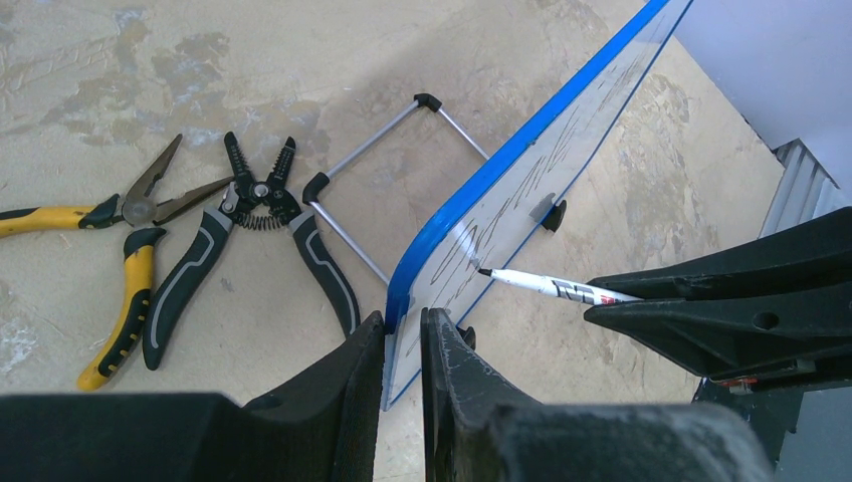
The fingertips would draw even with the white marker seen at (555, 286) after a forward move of 5.3 cm.
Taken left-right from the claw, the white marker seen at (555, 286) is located 7.2 cm right.
